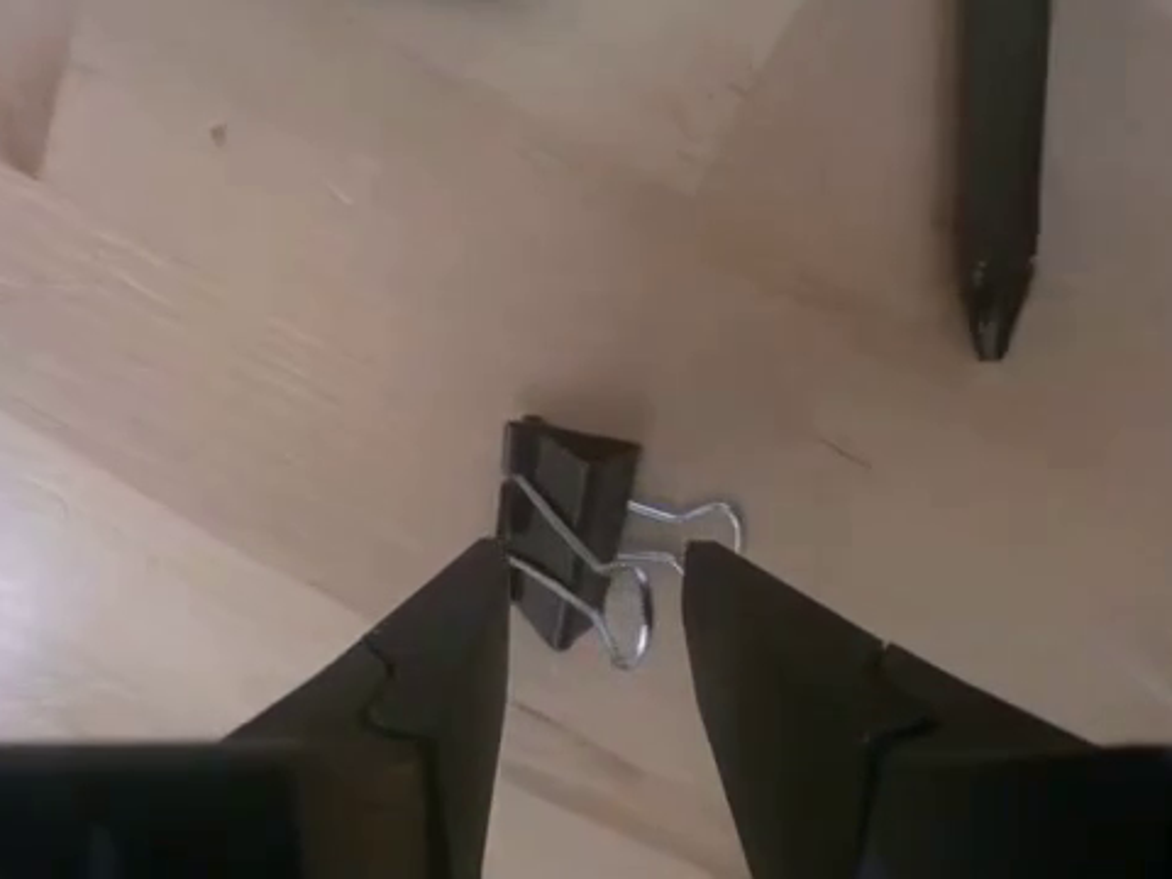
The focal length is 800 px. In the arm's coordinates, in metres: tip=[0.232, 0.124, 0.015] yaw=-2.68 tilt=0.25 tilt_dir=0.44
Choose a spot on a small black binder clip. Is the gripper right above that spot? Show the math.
Small black binder clip: at (565, 560)
Where the gripper would land: (633, 513)
Error right in the picture ≈ -0.010 m
Error up in the picture ≈ -0.007 m
Picture right, in the arm's axes = (cos(yaw), sin(yaw)) = (cos(-2.68), sin(-2.68)) = (-0.895, -0.445)
Picture up, in the arm's axes = (-sin(yaw), cos(yaw)) = (0.445, -0.895)
Move = error right × picture right + error up × picture up = -0.010 × (-0.895, -0.445) + (-0.007) × (0.445, -0.895) = (0.006, 0.011) m
Goal = tip + move = (0.232, 0.124) + (0.006, 0.011) = (0.238, 0.135) m
Length of the move = √(0.006² + 0.011²) = 0.013 m
Lined up (within 0.02 m)? 0.013 < 0.02, so yes
